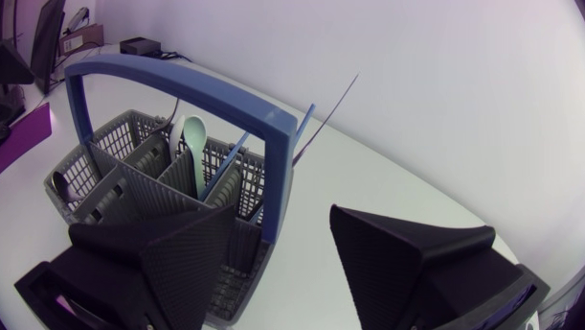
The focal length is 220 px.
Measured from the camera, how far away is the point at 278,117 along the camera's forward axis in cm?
9.0

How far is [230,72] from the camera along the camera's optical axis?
62.2cm

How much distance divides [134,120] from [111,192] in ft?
0.343

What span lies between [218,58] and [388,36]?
1.687 ft

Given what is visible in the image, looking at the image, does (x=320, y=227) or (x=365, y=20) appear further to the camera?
(x=365, y=20)

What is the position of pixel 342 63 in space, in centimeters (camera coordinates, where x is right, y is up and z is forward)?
(11.5, 22.9, 45.0)

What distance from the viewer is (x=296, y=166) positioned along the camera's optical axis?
0.390m

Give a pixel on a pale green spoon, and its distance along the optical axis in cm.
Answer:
[192, 136], 19.8 cm

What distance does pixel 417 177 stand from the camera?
0.461 m

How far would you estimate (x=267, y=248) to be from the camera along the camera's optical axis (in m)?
0.149

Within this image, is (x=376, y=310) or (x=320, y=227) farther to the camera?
(x=320, y=227)

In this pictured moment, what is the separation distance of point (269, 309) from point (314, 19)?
0.548 meters

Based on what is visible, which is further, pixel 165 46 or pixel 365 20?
pixel 165 46

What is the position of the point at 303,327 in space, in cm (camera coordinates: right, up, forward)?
(1.3, -18.2, 19.4)

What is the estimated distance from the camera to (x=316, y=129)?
0.503m

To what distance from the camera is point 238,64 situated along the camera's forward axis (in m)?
0.592

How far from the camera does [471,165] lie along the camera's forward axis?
390 mm

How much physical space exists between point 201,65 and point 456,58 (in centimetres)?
76.2
